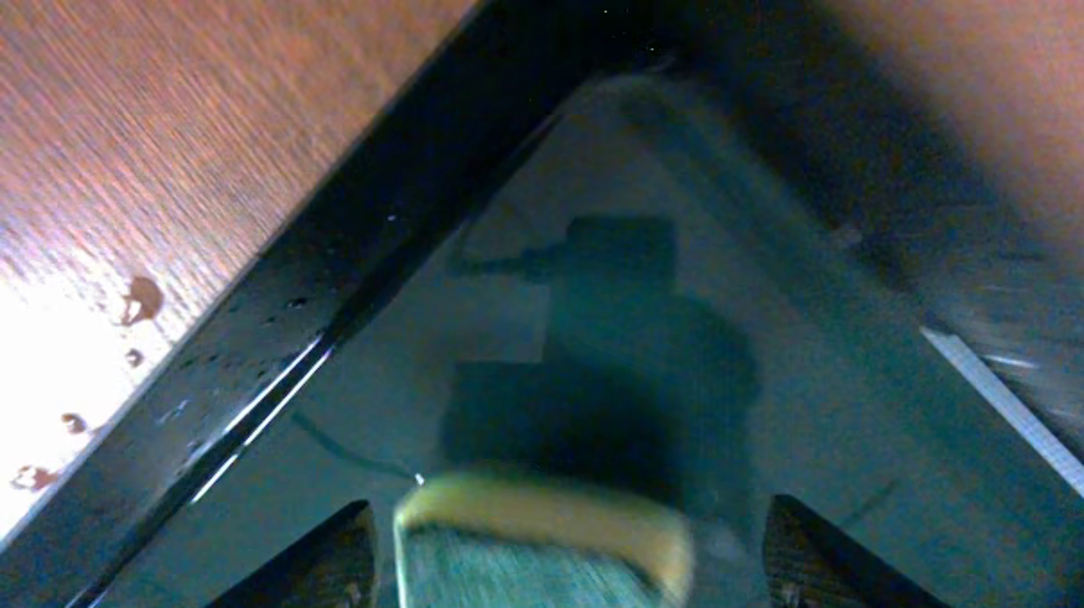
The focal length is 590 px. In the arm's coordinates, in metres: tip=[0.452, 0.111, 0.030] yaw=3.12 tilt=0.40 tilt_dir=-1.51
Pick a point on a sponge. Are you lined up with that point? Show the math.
Sponge: pixel (541, 565)
Where the gripper would land: (578, 463)
Gap right in the picture ≈ -0.007 m
Gap up in the picture ≈ -0.015 m
Picture right, in the arm's axes = (cos(yaw), sin(yaw)) = (cos(3.12), sin(3.12)) = (-1.000, 0.022)
Picture up, in the arm's axes = (-sin(yaw), cos(yaw)) = (-0.022, -1.000)
Move = gap right × picture right + gap up × picture up = -0.007 × (-1.000, 0.022) + (-0.015) × (-0.022, -1.000) = (0.007, 0.015) m
New position = tip + move = (0.452, 0.111) + (0.007, 0.015) = (0.459, 0.126) m
Distance to move = √(0.007² + 0.015²) = 0.017 m
Lined up (within 0.02 m)? 0.017 < 0.02, so yes
